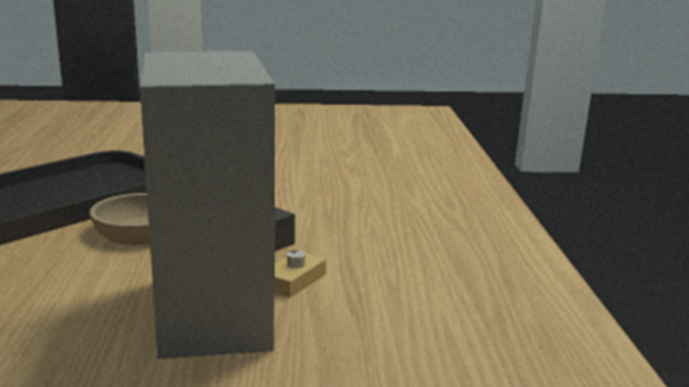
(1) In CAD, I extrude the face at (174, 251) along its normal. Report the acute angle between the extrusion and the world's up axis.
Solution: ~90°
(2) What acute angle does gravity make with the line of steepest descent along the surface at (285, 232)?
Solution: ~0°
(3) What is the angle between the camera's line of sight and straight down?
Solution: ~71°
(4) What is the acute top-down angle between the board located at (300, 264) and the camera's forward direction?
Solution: ~30°
